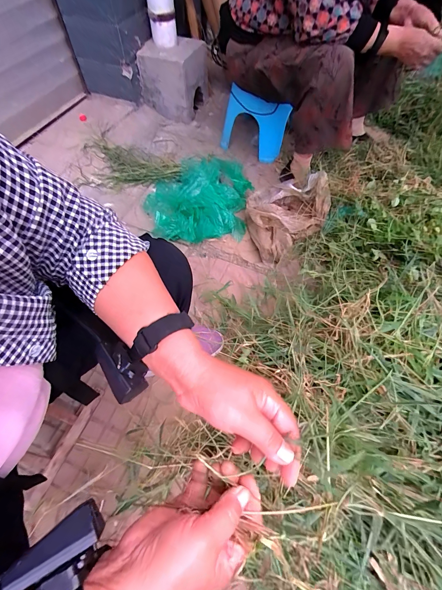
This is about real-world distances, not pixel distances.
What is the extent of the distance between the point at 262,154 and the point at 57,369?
47.30 inches

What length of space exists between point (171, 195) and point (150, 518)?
3.267 feet

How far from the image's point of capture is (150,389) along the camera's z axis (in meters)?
0.733

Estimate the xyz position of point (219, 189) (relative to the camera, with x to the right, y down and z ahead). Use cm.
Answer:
(-0.5, -40.0, 103.7)

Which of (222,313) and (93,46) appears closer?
(222,313)

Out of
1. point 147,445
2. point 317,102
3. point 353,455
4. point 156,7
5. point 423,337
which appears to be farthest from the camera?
point 156,7

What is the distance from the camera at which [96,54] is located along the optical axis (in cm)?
117.1

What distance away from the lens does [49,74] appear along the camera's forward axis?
1.201 metres

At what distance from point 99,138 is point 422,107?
1554 mm

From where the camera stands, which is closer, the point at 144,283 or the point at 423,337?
the point at 144,283

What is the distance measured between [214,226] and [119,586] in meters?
0.907

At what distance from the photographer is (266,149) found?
1.218m

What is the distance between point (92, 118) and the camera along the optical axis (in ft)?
4.246

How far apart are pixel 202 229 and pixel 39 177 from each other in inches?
30.36

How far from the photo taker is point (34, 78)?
1.175m

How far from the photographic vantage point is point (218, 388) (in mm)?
251

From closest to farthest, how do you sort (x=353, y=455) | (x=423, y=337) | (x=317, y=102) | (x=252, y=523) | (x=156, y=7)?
(x=252, y=523) < (x=353, y=455) < (x=423, y=337) < (x=317, y=102) < (x=156, y=7)

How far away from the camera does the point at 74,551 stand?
21.9 centimetres

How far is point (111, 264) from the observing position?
1.005ft

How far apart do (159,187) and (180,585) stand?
1.171m

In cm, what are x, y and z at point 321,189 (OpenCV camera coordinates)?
(34.1, -36.0, 93.3)

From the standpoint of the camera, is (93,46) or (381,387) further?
(93,46)

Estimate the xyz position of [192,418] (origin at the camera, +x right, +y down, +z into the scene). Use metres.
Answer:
(-0.072, 0.314, 0.700)
